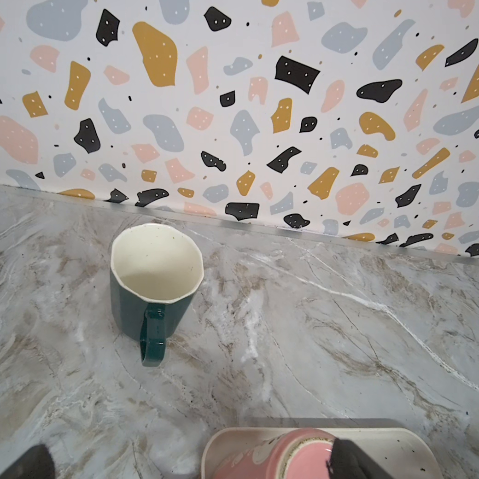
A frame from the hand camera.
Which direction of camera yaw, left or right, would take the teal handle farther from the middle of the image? right
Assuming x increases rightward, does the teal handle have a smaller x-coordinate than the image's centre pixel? yes
